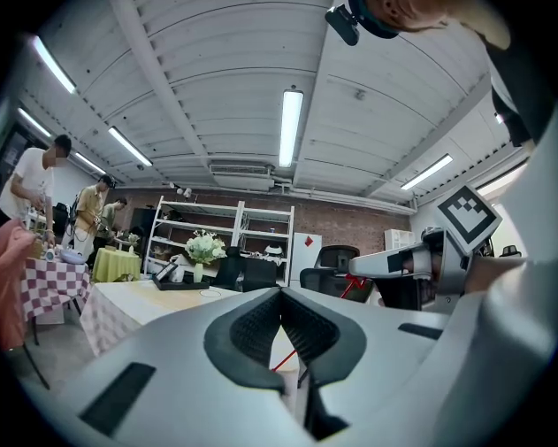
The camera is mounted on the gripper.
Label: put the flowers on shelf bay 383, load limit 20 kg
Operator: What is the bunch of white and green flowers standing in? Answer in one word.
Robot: Vase
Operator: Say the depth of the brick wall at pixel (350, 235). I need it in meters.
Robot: 3.01 metres
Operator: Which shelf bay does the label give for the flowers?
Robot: The label says shelf bay 383.
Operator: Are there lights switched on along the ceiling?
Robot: Yes, several long lights on the ceiling are lit.
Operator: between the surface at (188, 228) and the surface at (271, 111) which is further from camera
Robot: the surface at (188, 228)
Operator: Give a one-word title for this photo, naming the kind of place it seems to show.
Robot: Workshop
